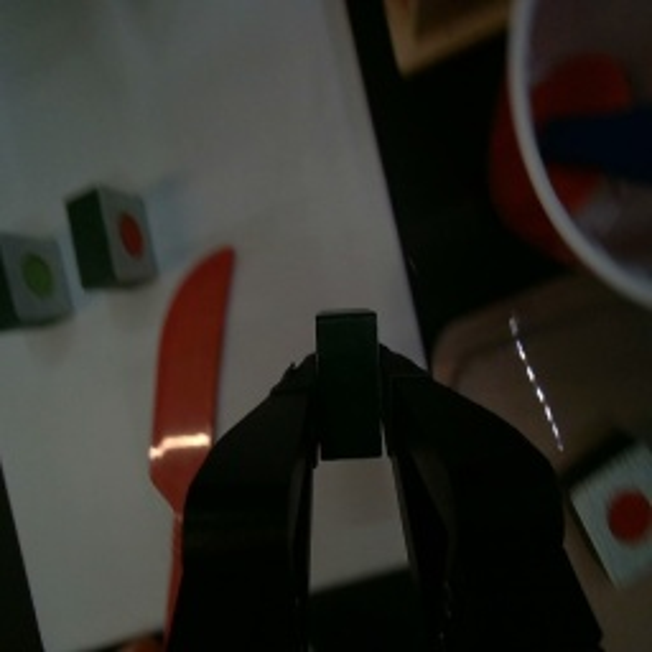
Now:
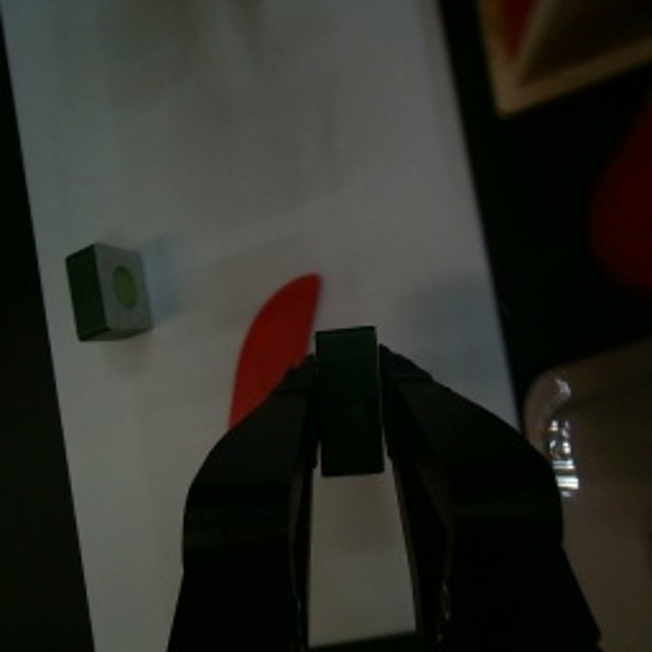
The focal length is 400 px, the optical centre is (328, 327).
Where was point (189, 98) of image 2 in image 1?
[92, 75]
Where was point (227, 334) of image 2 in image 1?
[148, 315]
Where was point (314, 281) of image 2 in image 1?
[228, 255]
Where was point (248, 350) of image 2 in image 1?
[169, 329]
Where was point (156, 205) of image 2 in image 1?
[68, 190]
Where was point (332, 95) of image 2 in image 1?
[235, 62]
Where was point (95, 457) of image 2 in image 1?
[28, 450]
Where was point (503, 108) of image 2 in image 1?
[400, 62]
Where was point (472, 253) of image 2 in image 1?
[379, 212]
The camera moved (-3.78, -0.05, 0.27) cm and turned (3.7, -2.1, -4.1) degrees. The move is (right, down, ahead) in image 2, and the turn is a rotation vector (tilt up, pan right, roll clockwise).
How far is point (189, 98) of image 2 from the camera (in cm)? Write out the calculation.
Match in image 1: (92, 75)
Lens distortion: small, but non-square pixels can throw off triangulation
Depth by eye ≈ 23.9 cm
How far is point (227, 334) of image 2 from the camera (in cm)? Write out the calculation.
Match in image 1: (148, 315)
Lens distortion: small
With the camera's turn undone = (148, 315) rotated by (-3.7, 2.1, 4.1) degrees = (166, 329)
Shift in x = 166 - 227 = -61 px
Pixels from centre = 166 - 328 = -162 px
Depth = (focal length · move right - pixels from centre · move ahead) / shift = (400 · (-3.78) - (-162) · 0.27) / (-61) = (-1512 - (-43.74)) / (-61) = -1468.26 / (-61) = 24.1 cm
